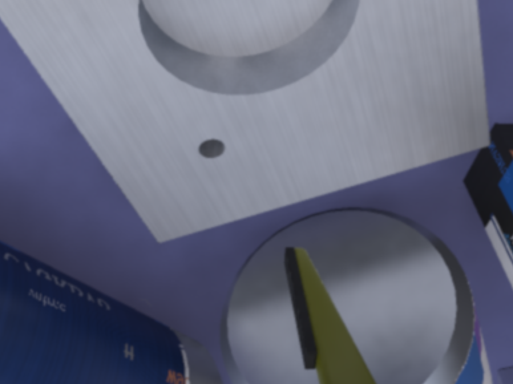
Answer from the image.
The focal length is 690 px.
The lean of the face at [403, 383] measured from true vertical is 0 deg.
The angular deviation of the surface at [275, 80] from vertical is 0 deg.
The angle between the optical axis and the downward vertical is 49 deg.
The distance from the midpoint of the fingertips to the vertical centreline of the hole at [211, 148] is 2.5cm.
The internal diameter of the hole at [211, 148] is 0.7cm.
